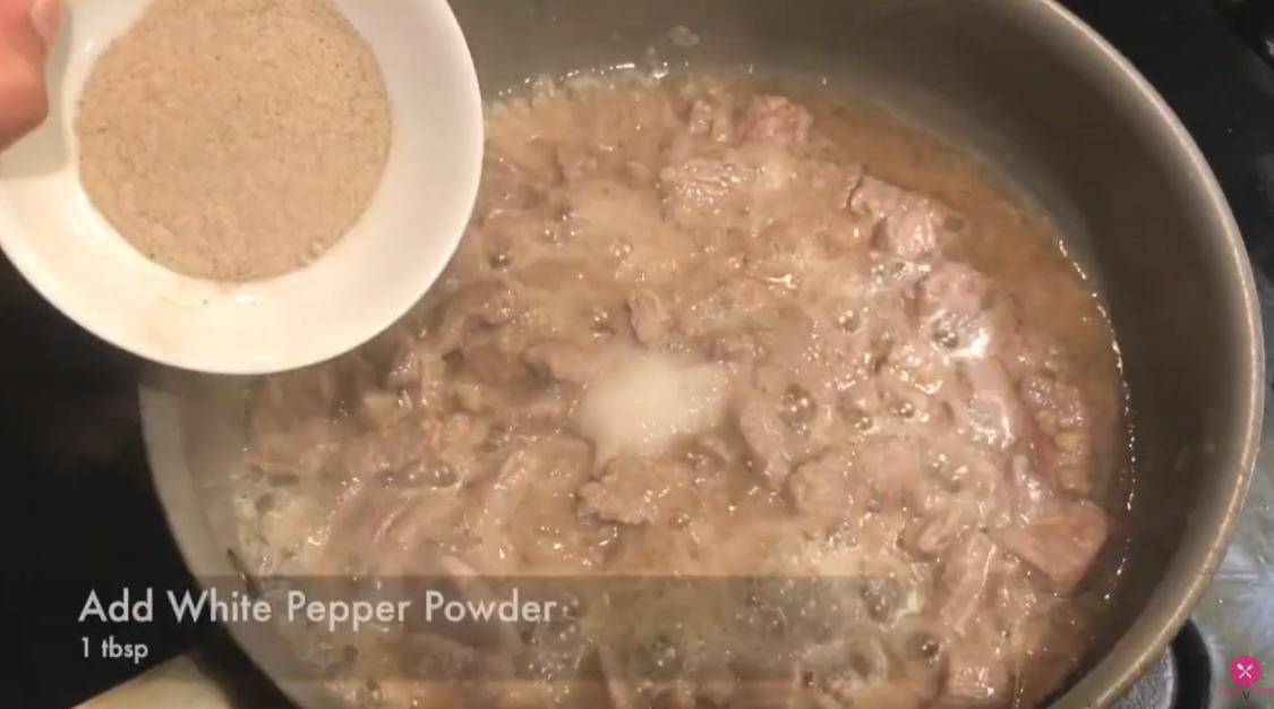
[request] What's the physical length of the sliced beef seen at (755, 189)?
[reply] 0.05 m
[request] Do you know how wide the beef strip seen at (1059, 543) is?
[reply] 0.02 m
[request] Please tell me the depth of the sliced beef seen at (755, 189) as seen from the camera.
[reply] 0.46 m
